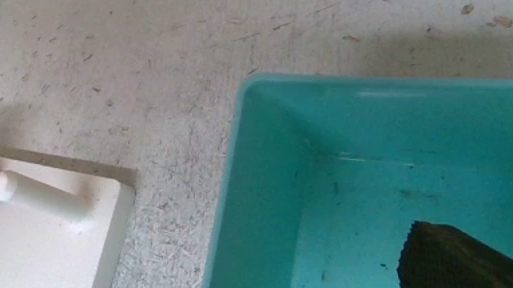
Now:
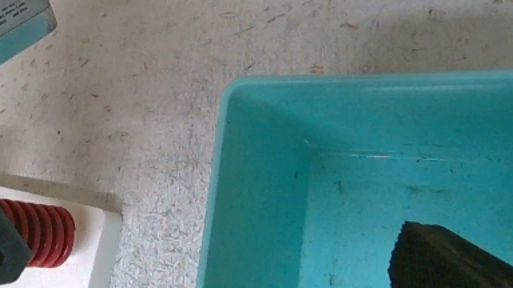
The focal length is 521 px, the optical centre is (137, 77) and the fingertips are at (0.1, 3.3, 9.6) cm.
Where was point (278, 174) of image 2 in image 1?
[281, 171]
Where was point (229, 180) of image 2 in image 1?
[239, 170]
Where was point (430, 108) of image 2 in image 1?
[430, 114]
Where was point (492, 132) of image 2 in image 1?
[485, 141]
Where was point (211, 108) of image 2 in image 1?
[213, 108]
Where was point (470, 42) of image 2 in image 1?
[465, 60]
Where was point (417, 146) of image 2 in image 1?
[412, 152]
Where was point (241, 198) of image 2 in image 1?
[248, 188]
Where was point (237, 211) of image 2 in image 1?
[244, 200]
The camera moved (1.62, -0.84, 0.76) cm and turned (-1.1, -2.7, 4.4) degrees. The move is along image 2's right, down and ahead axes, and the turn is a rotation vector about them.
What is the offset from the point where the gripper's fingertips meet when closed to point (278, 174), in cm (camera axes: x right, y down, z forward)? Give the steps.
In image 1: (281, 171)
Lens distortion: small
With the camera's turn undone = (281, 171) rotated by (1.1, 2.7, -4.4) degrees = (314, 150)
Parallax in x = 314 − 278 = 36 px
Pixels from centre = 314 − 137 = 177 px
Depth = (focal length × move right − pixels from centre × move ahead) / parallax = (521 × 1.62 − 177 × 0.76) / 36 = (844.02 − 134.52) / 36 = 709.5 / 36 = 19.7 cm
Right of the camera = (x − centre x) × depth / focal length = (278 − 137) × 19.7 / 521 = 5.3 cm
Down from the camera = (y − centre y) × depth / focal length = (174 − 77) × 19.7 / 521 = 3.7 cm
Offset = (right, down, depth) − fingertips = (5.3, 3.7, 19.7) − (0.1, 3.3, 9.6) = (5.2, 0.4, 10.1) cm
If I closed now, would that point be between the fingertips? no
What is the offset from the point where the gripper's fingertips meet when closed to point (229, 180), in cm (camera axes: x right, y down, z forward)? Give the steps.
In image 1: (239, 170)
Lens distortion: small
With the camera's turn undone = (239, 170) rotated by (1.1, 2.7, -4.4) degrees = (271, 152)
Parallax in x = 271 − 229 = 42 px
Pixels from centre = 271 − 137 = 134 px
Depth = (focal length × move right − pixels from centre × move ahead) / parallax = (521 × 1.62 − 134 × 0.76) / 42 = (844.02 − 101.84) / 42 = 742.18 / 42 = 17.7 cm
Right of the camera = (x − centre x) × depth / focal length = (229 − 137) × 17.7 / 521 = 3.1 cm
Down from the camera = (y − centre y) × depth / focal length = (180 − 77) × 17.7 / 521 = 3.5 cm
Offset = (right, down, depth) − fingertips = (3.1, 3.5, 17.7) − (0.1, 3.3, 9.6) = (3.0, 0.2, 8.1) cm
If I closed now, would that point be between the fingertips? no
